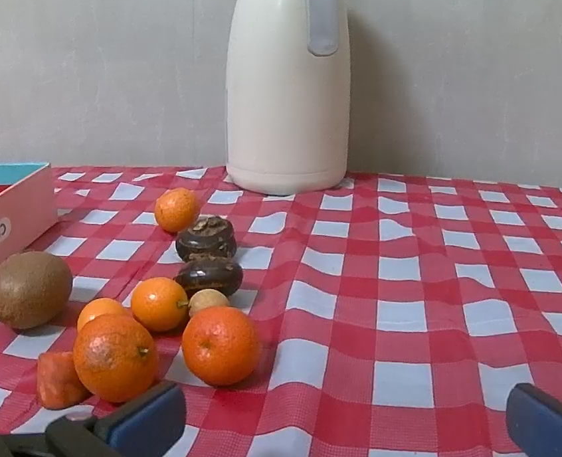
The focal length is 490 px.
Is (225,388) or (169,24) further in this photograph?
(169,24)

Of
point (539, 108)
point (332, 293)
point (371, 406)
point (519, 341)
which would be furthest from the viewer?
point (539, 108)

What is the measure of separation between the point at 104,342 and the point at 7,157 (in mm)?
613

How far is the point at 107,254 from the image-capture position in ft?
1.244

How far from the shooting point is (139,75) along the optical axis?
24.03 inches

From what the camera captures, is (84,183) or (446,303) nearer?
(446,303)

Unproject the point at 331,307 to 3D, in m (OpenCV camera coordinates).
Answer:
(0.030, 0.048, 0.297)

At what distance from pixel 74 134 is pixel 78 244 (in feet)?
1.056

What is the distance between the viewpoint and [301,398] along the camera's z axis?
0.705ft

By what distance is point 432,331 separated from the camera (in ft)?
0.895

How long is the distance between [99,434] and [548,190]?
1.829 feet

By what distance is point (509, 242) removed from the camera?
38.9 centimetres

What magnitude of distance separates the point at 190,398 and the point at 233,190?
30.2 cm

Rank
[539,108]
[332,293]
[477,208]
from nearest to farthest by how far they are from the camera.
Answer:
[332,293]
[477,208]
[539,108]

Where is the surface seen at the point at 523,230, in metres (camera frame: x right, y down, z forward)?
(0.219, -0.001, 0.412)

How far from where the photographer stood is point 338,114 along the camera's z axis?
477mm

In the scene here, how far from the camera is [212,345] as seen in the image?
0.224 meters

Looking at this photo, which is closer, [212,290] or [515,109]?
[212,290]

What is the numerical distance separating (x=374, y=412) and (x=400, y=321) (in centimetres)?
8.1

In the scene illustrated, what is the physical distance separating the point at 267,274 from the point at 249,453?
16.0 centimetres

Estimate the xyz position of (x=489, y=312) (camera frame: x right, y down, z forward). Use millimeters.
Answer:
(129, 51, 284)

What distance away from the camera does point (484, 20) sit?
514 mm

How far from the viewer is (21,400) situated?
8.70 inches
